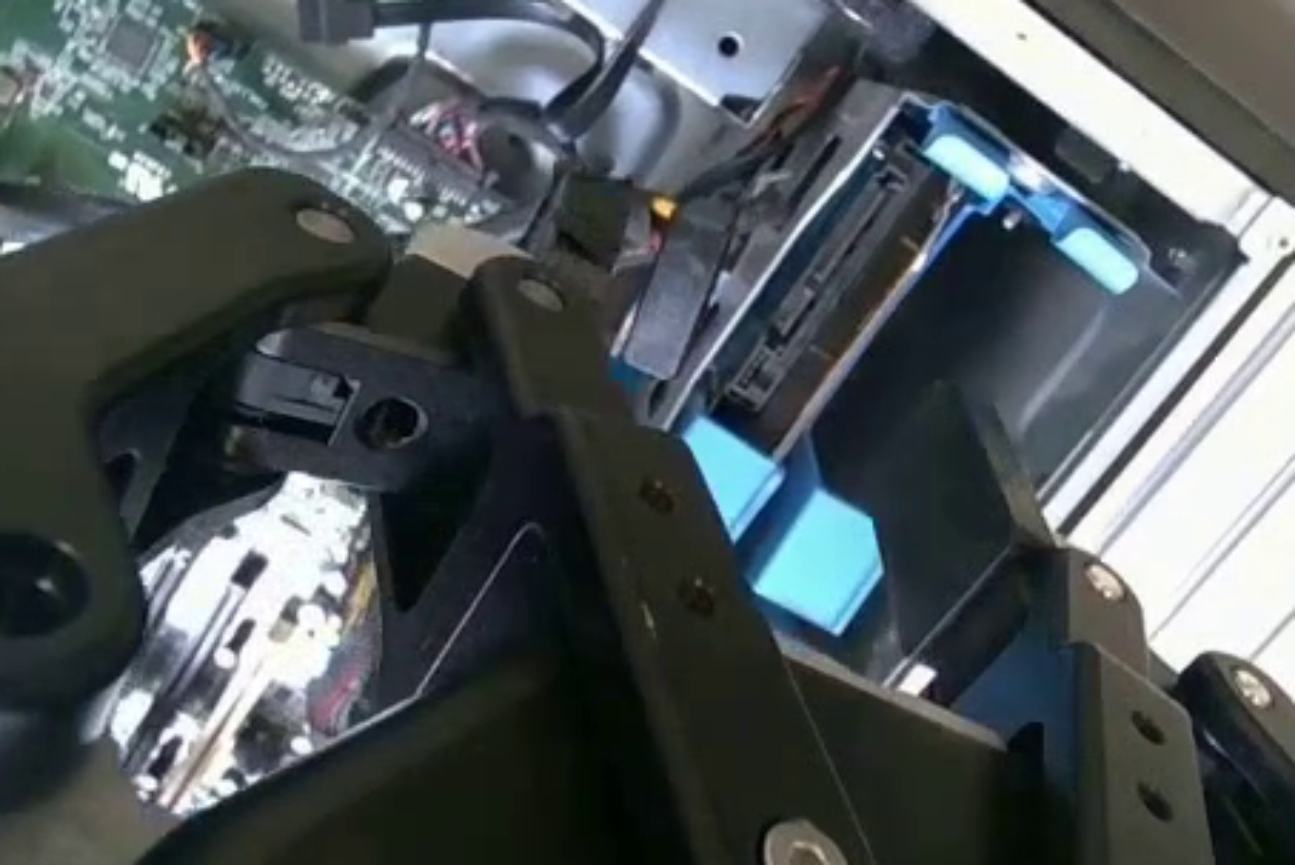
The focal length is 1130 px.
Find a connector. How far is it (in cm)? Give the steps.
Location: (332, 15)
Opposite edges: (298, 17), (377, 17)
Apparent span = 377 - 298 = 79 px
Physical span ~ 2.0 cm
Depth = focal length * physical span / apparent span = 1130 * 2.0 / 79 = 28.6 cm
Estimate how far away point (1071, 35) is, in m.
0.189
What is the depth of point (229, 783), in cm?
38.8
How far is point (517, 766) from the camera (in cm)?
6.9
